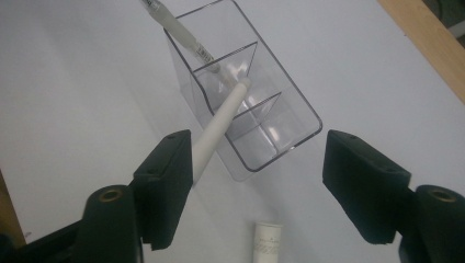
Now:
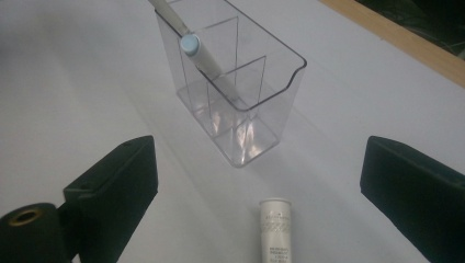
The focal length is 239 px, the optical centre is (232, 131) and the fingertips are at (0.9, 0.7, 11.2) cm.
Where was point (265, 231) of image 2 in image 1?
[258, 251]
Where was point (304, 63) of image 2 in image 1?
[318, 126]
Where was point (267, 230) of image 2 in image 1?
[260, 250]
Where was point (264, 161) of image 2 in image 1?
[264, 175]
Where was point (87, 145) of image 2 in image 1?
[91, 144]
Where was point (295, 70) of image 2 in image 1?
[308, 135]
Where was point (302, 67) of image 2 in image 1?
[315, 132]
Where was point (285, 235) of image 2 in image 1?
[274, 255]
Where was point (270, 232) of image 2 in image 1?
[262, 253]
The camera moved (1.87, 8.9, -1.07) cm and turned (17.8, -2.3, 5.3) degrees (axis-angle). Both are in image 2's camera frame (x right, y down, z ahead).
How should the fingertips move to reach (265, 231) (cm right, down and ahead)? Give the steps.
In image 1: (258, 251)
Lens distortion: small
Corrected for the turn = (258, 251) rotated by (-17.8, 2.3, -5.3) degrees = (293, 362)
Parallax in y = 362 - 231 = 131 px
Pixels from centre = 362 - 131 = 231 px
Depth = (focal length * move down - pixels from centre * move ahead) / parallax = (239 * 8.9 - 231 * (-1.07)) / 131 = (2127.1 - (-247.17)) / 131 = 2374.27 / 131 = 18.1 cm
Right of the camera = (x - centre x) * depth / focal length = (265 - 232) * 18.1 / 239 = 2.5 cm
Down from the camera = (y - centre y) * depth / focal length = (231 - 131) * 18.1 / 239 = 7.6 cm
From the fingertips = (right, down, depth) - fingertips = (2.5, 7.6, 18.1) - (0.9, 0.7, 11.2) = (1.6, 6.9, 6.9) cm
Is that point where the fingertips would close? no
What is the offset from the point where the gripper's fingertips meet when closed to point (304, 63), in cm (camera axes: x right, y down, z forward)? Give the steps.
In image 1: (318, 126)
Lens distortion: small
Corrected for the turn = (318, 126) rotated by (-17.8, 2.3, -5.3) degrees = (335, 194)
Parallax in y = 194 - 63 = 131 px
Pixels from centre = 194 - 131 = 63 px
Depth = (focal length * move down - pixels from centre * move ahead) / parallax = (239 * 8.9 - 63 * (-1.07)) / 131 = (2127.1 - (-67.41)) / 131 = 2194.51 / 131 = 16.8 cm
Right of the camera = (x - centre x) * depth / focal length = (304 - 232) * 16.8 / 239 = 5.1 cm
Down from the camera = (y - centre y) * depth / focal length = (63 - 131) * 16.8 / 239 = -4.8 cm
From the fingertips = (right, down, depth) - fingertips = (5.1, -4.8, 16.8) - (0.9, 0.7, 11.2) = (4.2, -5.5, 5.6) cm
Is that point where the fingertips would close? no
